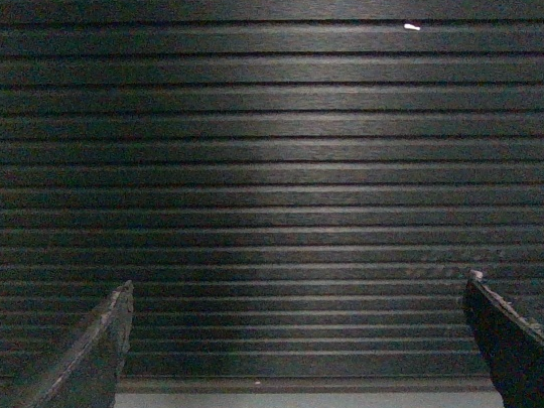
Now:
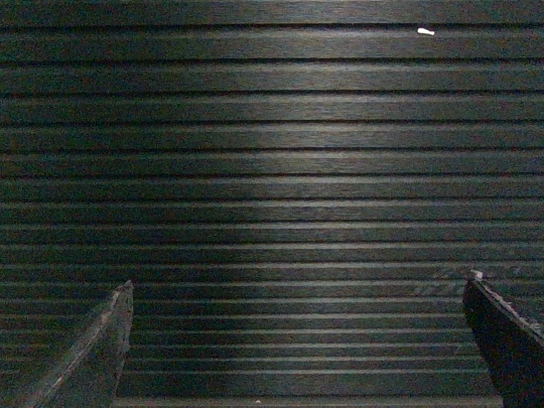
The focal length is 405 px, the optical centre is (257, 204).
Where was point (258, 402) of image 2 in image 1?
[258, 383]
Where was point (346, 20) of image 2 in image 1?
[337, 16]
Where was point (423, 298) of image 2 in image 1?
[415, 281]
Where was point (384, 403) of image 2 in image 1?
[378, 383]
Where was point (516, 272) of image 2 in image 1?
[502, 255]
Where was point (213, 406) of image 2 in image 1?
[215, 386]
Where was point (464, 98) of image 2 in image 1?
[450, 88]
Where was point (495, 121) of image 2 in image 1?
[479, 110]
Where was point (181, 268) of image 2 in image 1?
[185, 252]
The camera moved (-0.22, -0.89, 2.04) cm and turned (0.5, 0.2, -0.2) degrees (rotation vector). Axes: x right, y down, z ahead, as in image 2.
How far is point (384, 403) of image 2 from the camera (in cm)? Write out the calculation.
Match in image 1: (378, 383)
Lens distortion: small
Without the rotation = (378, 383) rotated by (-0.5, -0.2, 0.2) degrees = (376, 387)
Shift in y = 387 - 403 = -16 px
Pixels from centre = 387 - 204 = 183 px
Depth = (focal length × move down - pixels from centre × move ahead) / shift = (405 × (-0.89) - 183 × 2.04) / (-16) = (-360.45 - 373.32) / (-16) = -733.77 / (-16) = 45.9 cm
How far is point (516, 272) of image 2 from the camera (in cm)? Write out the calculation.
Match in image 1: (502, 255)
Lens distortion: small
Without the rotation = (502, 255) rotated by (-0.5, -0.2, 0.2) degrees = (500, 259)
Shift in x = 500 - 516 = -16 px
Pixels from centre = 500 - 257 = 243 px
Depth = (focal length × move right - pixels from centre × move ahead) / shift = (405 × (-0.22) - 243 × 2.04) / (-16) = (-89.1 - 495.72) / (-16) = -584.82 / (-16) = 36.6 cm
